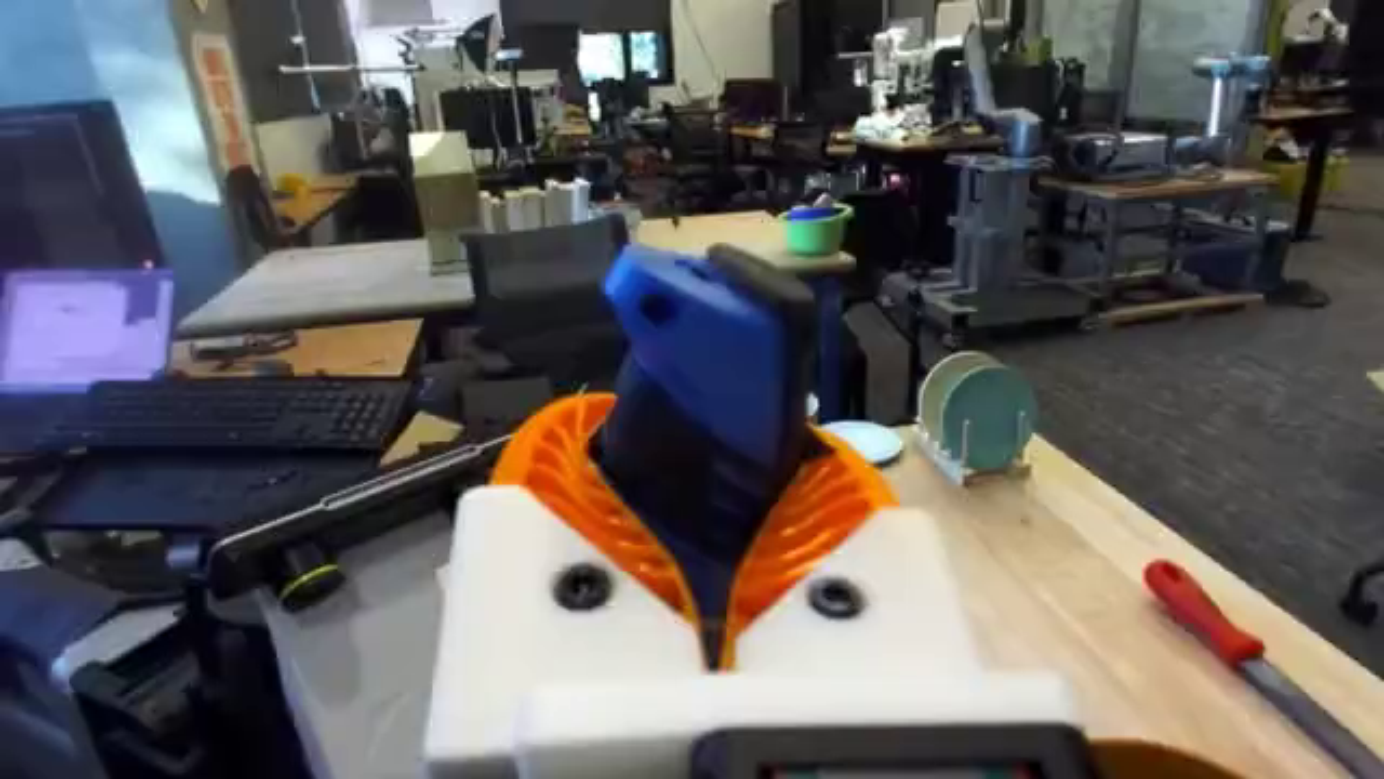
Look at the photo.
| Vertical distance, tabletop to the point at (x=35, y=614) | 24.2 centimetres |
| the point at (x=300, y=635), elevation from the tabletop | 29.8 centimetres |
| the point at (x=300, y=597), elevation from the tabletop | 31.1 centimetres |
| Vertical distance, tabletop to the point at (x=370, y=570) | 30.4 centimetres |
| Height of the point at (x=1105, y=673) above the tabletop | 0.0 centimetres |
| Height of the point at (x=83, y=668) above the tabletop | 23.8 centimetres |
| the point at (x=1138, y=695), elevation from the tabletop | 0.0 centimetres |
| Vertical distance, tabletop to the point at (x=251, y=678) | 27.0 centimetres |
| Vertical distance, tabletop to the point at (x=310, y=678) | 28.7 centimetres |
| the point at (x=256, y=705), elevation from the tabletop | 25.8 centimetres |
